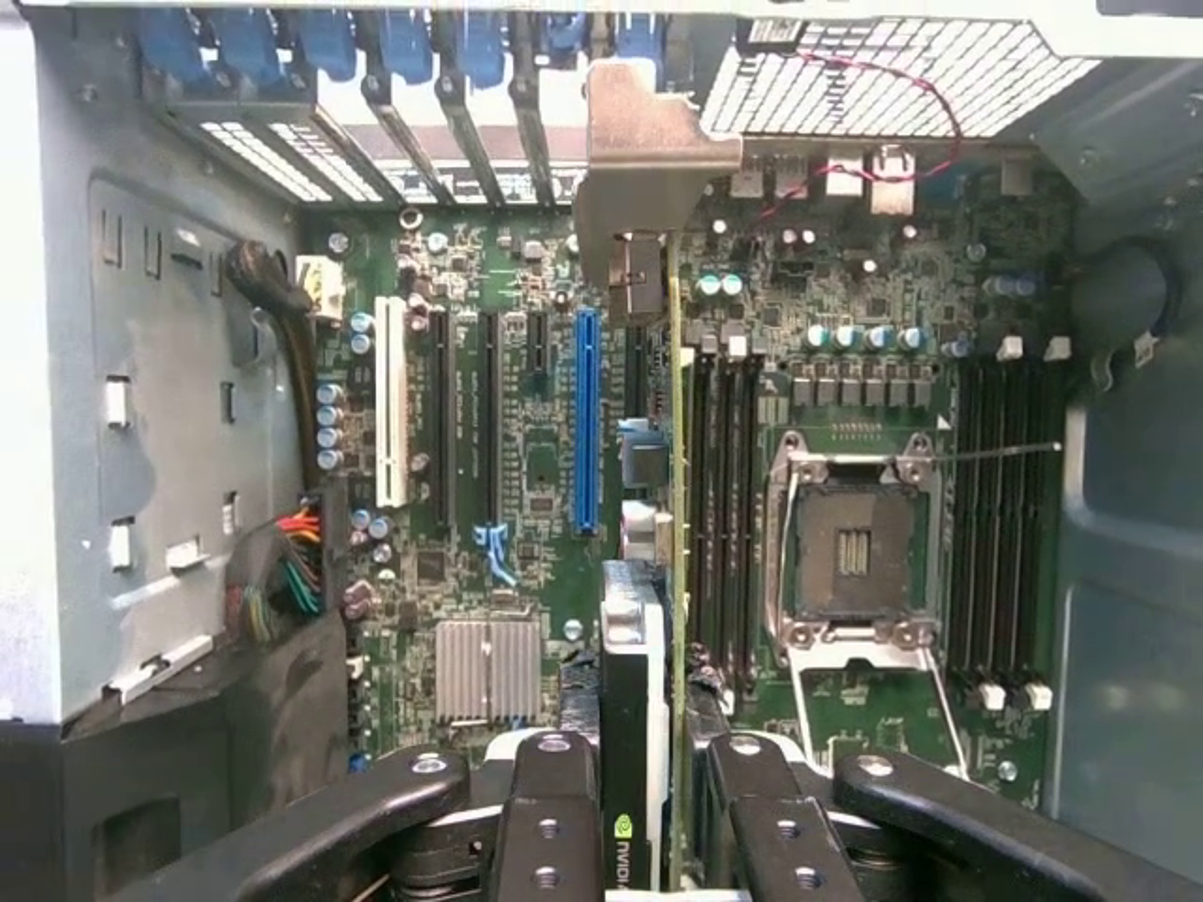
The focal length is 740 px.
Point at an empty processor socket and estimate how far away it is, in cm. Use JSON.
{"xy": [858, 557], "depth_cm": 32.1}
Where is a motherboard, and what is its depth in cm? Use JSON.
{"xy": [534, 482], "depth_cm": 31.8}
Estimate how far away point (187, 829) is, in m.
0.197
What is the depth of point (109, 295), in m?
0.193
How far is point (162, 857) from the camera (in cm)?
19.4
